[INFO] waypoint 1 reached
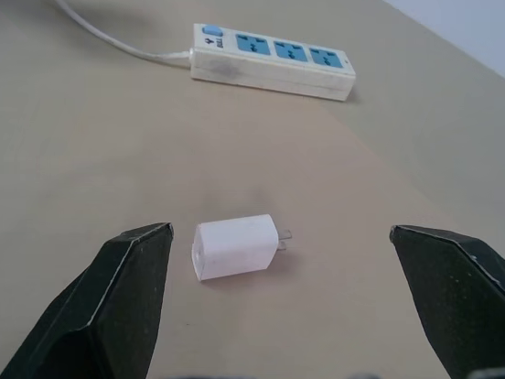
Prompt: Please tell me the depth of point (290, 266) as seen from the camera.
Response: around 240 mm

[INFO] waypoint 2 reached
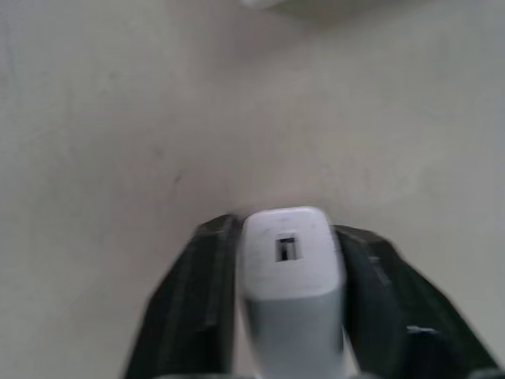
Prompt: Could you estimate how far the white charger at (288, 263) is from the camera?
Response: around 85 mm

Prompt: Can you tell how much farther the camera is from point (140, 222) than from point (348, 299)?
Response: around 24 mm

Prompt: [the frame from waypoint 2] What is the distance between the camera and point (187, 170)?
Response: around 101 mm

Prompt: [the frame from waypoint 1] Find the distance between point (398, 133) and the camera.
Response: around 400 mm

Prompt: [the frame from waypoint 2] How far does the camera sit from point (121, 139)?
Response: around 96 mm

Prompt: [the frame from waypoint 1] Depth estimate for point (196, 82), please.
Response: around 367 mm

